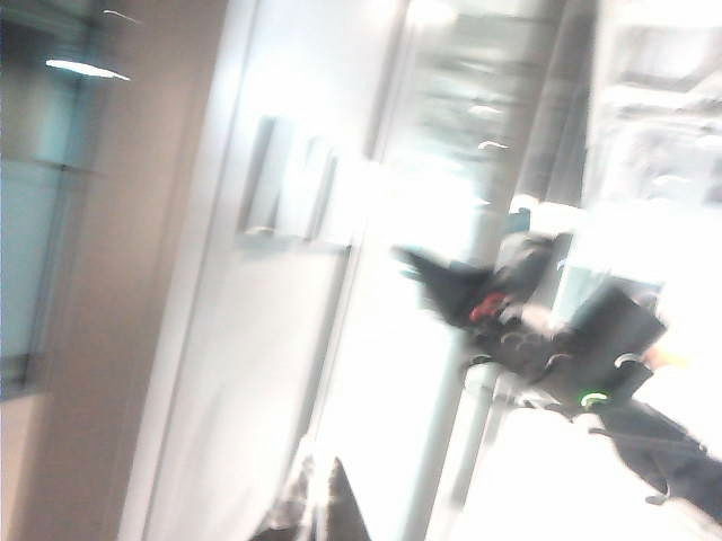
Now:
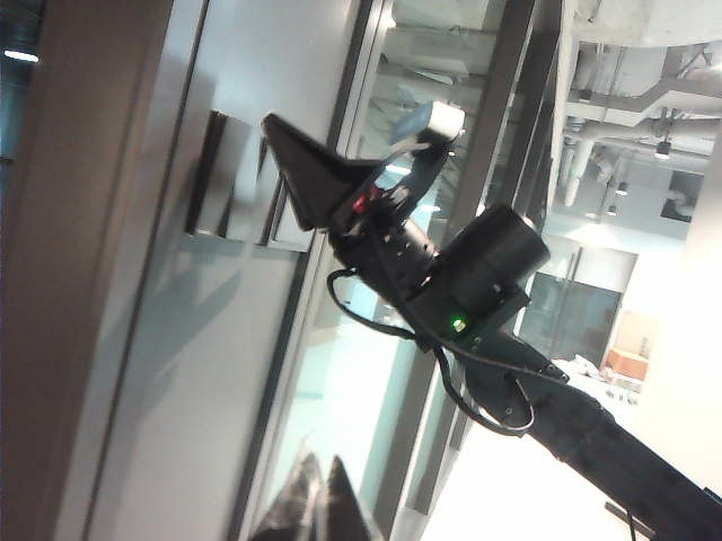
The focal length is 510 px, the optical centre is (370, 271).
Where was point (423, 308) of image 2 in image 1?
moved
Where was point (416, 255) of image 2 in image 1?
moved
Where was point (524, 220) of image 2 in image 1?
moved
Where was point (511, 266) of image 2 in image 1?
moved
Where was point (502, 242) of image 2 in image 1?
moved
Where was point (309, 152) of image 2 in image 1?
moved
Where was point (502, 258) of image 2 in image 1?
moved
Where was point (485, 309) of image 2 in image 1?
moved
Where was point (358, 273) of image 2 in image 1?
moved
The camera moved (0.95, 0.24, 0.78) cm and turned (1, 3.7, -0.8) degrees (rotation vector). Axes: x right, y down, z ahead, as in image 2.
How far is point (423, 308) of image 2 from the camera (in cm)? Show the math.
In image 1: it moved, so can't triangulate
Depth by eye ~ 37.3 cm
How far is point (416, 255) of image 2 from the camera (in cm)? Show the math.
In image 1: it moved, so can't triangulate
Depth by eye ~ 36.5 cm
